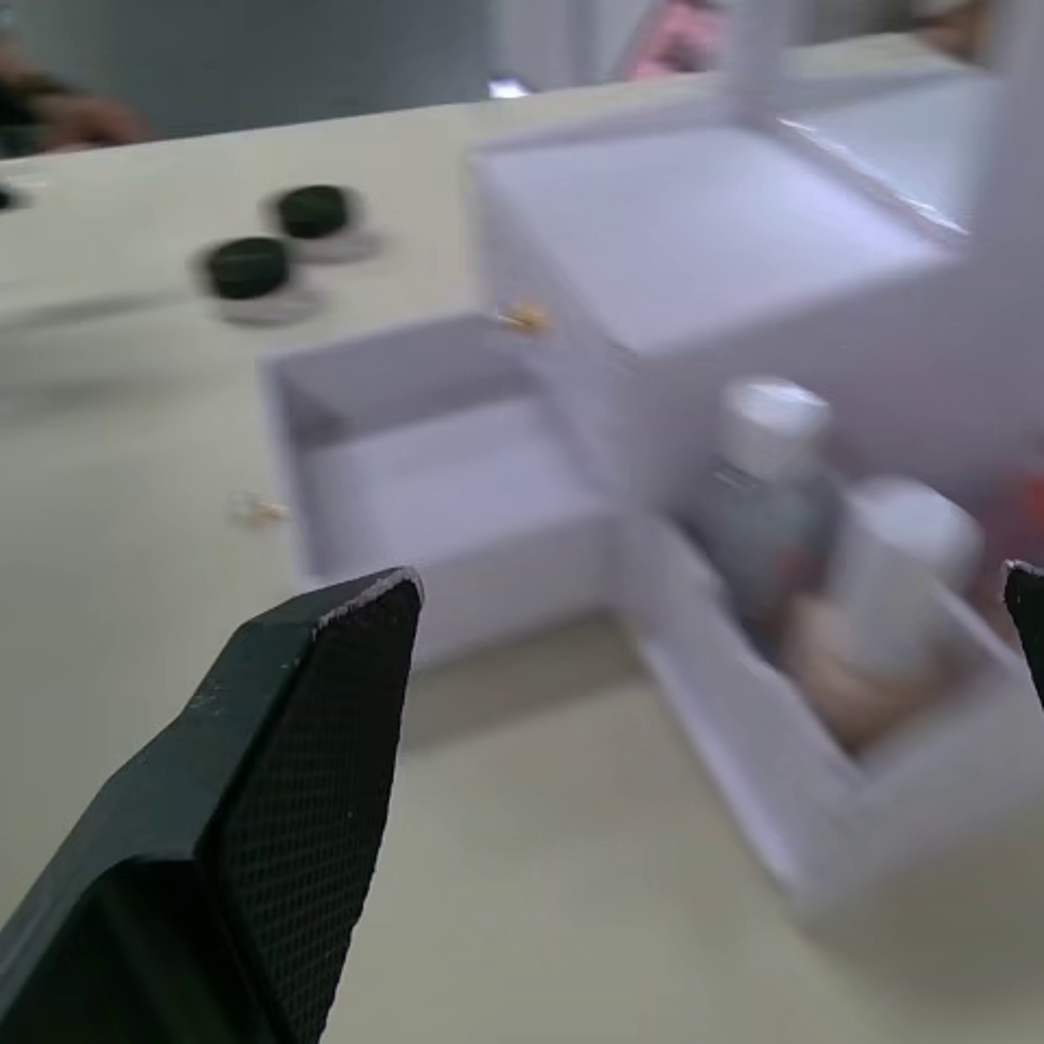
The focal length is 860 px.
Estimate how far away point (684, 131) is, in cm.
36.5
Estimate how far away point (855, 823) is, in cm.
21.6
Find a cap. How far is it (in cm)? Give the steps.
Pixel: (775, 423)
Edges: (723, 425), (825, 432)
Size in the image = √((825 − 723)² + (432 − 425)²) = 102 px
Real size ≈ 2.9 cm
Depth = focal length × real size ÷ size in the image = 860 × 2.9 ÷ 102 = 24.5 cm
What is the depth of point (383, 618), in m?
0.09
